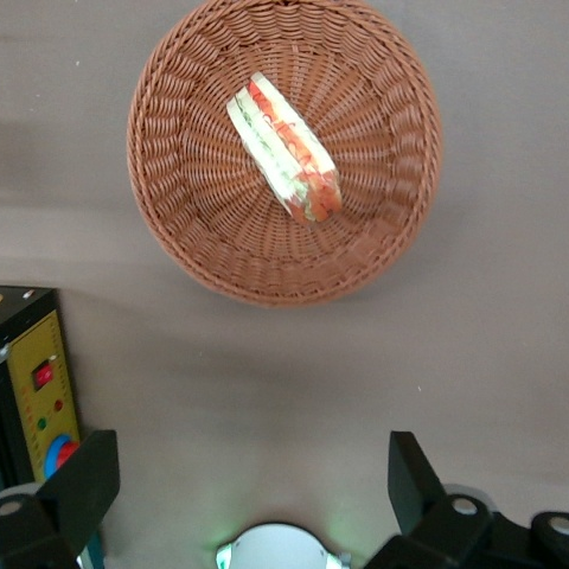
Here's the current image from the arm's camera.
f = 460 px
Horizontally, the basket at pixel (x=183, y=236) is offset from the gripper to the left.
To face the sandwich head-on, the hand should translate 0.7 cm right and 13.3 cm up.
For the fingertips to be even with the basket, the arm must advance 33.1 cm.
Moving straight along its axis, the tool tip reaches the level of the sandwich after 24.5 cm.
